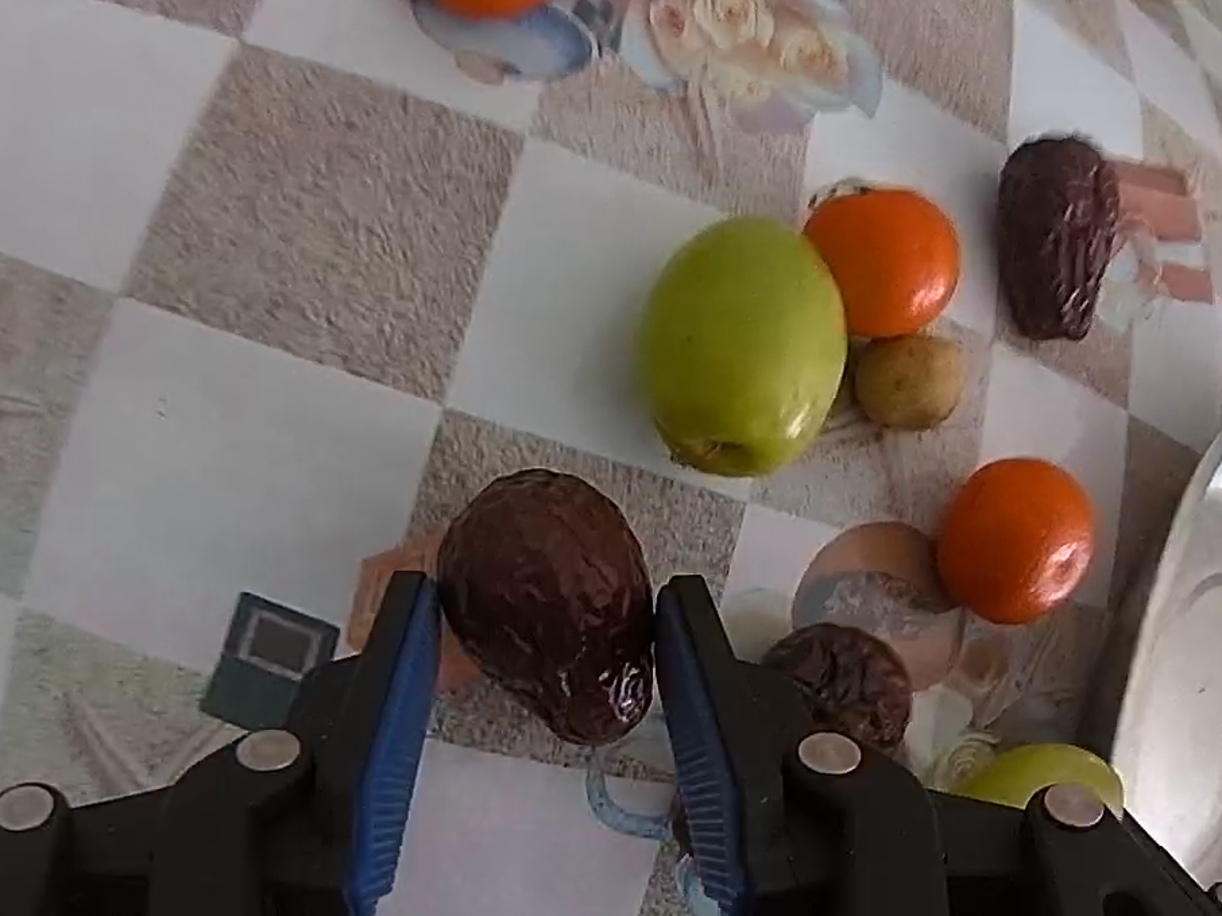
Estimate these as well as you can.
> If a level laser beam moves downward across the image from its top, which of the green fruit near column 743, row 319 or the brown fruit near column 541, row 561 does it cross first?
the green fruit
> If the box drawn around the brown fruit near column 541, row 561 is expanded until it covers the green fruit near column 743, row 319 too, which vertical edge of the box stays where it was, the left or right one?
left
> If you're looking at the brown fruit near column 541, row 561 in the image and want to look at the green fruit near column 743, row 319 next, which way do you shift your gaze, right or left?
right
